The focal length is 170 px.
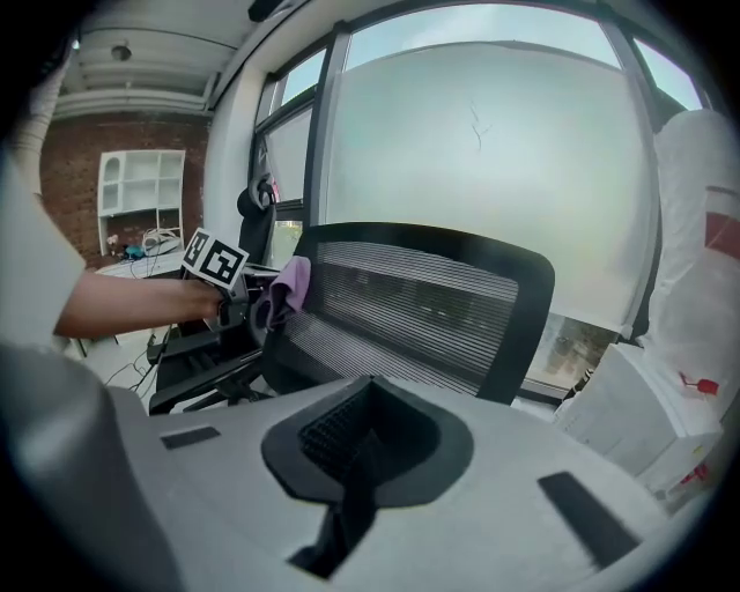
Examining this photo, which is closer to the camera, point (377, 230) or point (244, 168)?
point (377, 230)

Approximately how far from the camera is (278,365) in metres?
0.373

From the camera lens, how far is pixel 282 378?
365 mm

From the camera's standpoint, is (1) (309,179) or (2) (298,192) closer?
(1) (309,179)

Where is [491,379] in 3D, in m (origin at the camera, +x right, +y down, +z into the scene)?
(0.139, 0.104, 0.166)

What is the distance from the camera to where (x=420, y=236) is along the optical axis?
10.18 inches

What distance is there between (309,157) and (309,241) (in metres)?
0.803

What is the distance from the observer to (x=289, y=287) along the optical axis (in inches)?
13.78

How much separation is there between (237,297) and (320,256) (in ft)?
0.616

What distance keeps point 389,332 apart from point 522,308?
0.606ft

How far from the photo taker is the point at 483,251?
0.201 meters

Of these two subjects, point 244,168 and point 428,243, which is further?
point 244,168

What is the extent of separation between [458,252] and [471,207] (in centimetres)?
56.1

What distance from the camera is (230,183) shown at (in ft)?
3.788

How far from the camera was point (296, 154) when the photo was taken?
1.090m

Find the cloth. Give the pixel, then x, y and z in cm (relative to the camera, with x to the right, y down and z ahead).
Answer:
(291, 281), at (-17.0, -1.8, 35.1)

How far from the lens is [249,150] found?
1161 mm

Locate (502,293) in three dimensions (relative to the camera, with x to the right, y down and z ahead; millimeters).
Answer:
(158, 4, 183)
